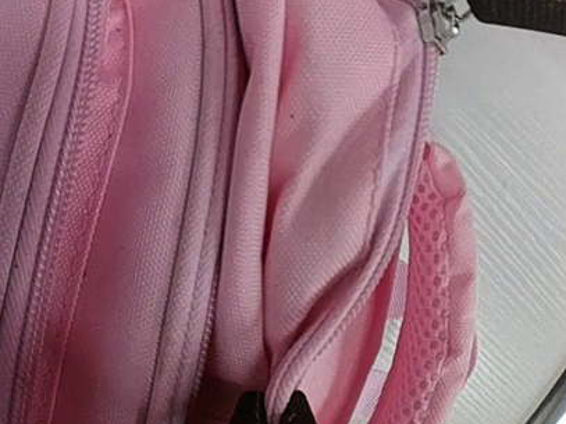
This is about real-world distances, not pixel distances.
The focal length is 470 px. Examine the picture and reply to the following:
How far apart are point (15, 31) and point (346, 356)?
0.103m

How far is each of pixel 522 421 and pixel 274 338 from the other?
22.4 centimetres

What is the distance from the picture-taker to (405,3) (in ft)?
0.316

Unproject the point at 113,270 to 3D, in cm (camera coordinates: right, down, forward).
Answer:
(-3.3, 1.2, 8.8)

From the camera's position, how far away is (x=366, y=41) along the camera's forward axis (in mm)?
92

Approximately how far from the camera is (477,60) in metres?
0.235

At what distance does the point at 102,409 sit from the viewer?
0.284 ft

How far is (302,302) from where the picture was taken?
9.0 cm

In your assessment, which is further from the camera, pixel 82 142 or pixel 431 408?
pixel 431 408

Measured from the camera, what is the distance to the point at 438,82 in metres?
0.232

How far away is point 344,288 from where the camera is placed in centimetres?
9.0

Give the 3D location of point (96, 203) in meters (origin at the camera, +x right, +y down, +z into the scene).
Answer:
(-0.037, -0.001, 0.089)

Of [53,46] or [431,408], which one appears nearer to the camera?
[53,46]

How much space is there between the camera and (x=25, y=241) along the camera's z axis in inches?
3.12

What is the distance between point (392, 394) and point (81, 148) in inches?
3.66

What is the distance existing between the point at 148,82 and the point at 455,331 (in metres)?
0.093

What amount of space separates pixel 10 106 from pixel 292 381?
7.6cm

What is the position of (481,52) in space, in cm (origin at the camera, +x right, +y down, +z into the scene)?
(11.1, -8.7, 23.6)

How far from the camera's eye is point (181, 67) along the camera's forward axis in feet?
0.300

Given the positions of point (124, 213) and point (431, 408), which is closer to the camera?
point (124, 213)

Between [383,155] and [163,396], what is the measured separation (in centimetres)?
6.5
